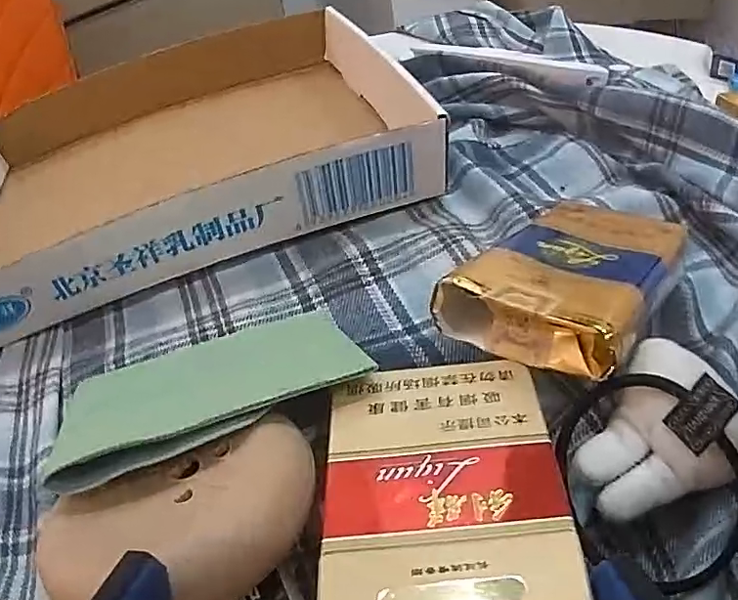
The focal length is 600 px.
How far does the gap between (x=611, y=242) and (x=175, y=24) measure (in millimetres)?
977

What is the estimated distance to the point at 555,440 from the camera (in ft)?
0.514

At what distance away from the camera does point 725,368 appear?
0.562ft

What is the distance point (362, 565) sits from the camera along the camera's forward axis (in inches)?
4.50

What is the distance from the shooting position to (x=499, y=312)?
0.169 meters

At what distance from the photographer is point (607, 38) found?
435 millimetres

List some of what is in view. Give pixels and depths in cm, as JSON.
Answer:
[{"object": "shallow cardboard box", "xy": [184, 195], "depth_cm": 21.9}, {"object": "green card", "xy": [205, 381], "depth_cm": 17.3}, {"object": "glossy red-and-gold carton", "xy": [449, 530], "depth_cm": 11.9}]

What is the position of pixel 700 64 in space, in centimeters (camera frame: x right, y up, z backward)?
(25.6, 19.7, -39.9)

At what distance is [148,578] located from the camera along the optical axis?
0.295 ft

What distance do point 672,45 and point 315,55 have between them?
0.297m

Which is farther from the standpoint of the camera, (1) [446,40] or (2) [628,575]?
(1) [446,40]

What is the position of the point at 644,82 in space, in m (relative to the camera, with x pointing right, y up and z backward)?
(0.152, 0.128, -0.300)

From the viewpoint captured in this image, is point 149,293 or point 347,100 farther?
point 347,100

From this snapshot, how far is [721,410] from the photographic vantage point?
13.6 centimetres

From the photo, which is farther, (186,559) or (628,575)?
(186,559)

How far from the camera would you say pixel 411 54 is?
0.413 meters

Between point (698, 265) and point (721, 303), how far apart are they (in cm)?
2.2

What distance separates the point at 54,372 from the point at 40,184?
6.63 inches
